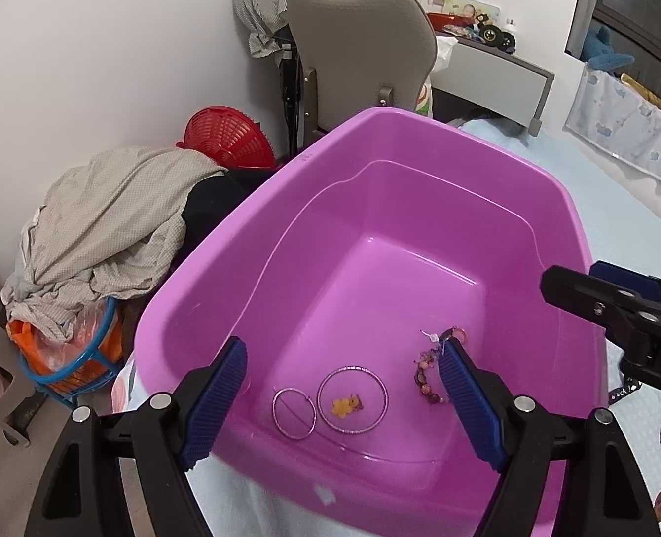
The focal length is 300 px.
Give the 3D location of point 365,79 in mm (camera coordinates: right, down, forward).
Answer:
(87, -491, 669)

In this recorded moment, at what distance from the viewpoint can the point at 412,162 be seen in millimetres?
338

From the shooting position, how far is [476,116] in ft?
2.767

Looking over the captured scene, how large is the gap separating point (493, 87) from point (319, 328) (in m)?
0.878

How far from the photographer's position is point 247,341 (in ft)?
0.720

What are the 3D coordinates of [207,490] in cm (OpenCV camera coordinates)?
(-11.7, 20.6, 20.8)

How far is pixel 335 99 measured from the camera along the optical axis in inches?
31.05

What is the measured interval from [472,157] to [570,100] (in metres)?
1.097

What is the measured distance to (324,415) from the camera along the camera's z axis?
0.273 m

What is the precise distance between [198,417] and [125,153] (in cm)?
86.5

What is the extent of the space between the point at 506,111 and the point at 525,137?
0.159 meters

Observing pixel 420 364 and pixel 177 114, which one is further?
pixel 177 114

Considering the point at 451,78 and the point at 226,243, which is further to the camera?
the point at 451,78

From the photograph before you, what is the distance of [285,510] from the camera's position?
0.677 ft

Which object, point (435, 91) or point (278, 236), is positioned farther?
point (435, 91)

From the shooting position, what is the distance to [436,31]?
28.75 inches

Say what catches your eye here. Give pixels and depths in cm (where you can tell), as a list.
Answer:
- purple plastic tub (393, 139): 32.7 cm
- small silver hoop (294, 413)
- grey chair (363, 51): 59.8 cm
- beaded bracelet (421, 380)
- red basket (228, 134): 81.9 cm
- small orange charm (346, 406): 27.9 cm

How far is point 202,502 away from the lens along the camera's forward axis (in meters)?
0.200
